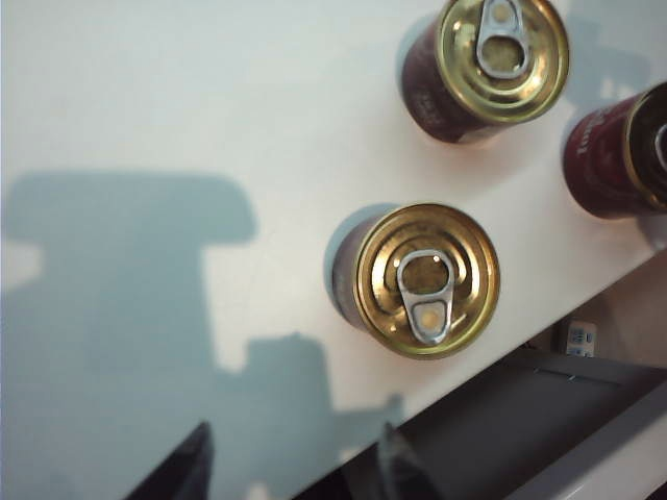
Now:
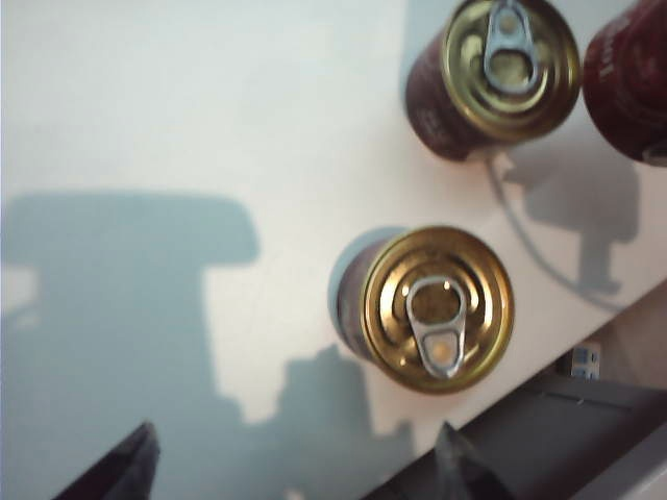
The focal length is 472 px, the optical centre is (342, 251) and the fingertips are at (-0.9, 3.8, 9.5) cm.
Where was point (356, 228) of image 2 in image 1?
[352, 205]
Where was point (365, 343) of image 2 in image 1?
[357, 311]
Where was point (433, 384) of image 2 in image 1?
[421, 350]
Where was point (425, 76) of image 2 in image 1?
[420, 61]
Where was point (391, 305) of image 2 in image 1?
[382, 276]
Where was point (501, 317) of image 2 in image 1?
[488, 288]
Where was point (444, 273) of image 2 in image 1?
[434, 247]
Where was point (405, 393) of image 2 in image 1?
[395, 358]
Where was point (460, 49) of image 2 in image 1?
[454, 36]
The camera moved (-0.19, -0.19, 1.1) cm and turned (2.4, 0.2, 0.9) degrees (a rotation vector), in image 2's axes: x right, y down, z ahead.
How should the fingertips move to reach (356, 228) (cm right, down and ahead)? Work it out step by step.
Match in image 1: (352, 205)
Lens distortion: small
Corrected for the turn = (352, 205) rotated by (-2.4, -0.2, -0.9) degrees = (350, 225)
Disparity in x = 350 − 356 = -6 px, too small to triangulate
Estimated depth ≈ 18.4 cm
Right of the camera = (x − centre x) × depth / focal length = (356 − 342) × 18.4 / 472 = 0.5 cm
Down from the camera = (y − centre y) × depth / focal length = (228 − 251) × 18.4 / 472 = -0.9 cm
Offset = (right, down, depth) − fingertips = (0.5, -0.9, 18.4) − (-0.9, 3.8, 9.5) = (1.4, -4.7, 8.9) cm
Between the fingers? no
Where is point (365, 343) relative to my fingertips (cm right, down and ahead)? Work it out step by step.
Match in image 1: (357, 311)
Lens distortion: small
Corrected for the turn = (357, 311) rotated by (-2.4, -0.2, -0.9) degrees = (357, 331)
Disparity in y = 331 − 343 = -12 px
Pixels from centre = 331 − 251 = 80 px
Depth = (focal length × move down − pixels from centre × move ahead) / disparity = (472 × (-0.19) − 80 × 1.1) / (-12) = (-89.68 − 88) / (-12) = -177.68 / (-12) = 14.8 cm
Right of the camera = (x − centre x) × depth / focal length = (365 − 342) × 14.8 / 472 = 0.7 cm
Down from the camera = (y − centre y) × depth / focal length = (343 − 251) × 14.8 / 472 = 2.9 cm
Offset = (right, down, depth) − fingertips = (0.7, 2.9, 14.8) − (-0.9, 3.8, 9.5) = (1.6, -0.9, 5.3) cm
Between the fingers? no
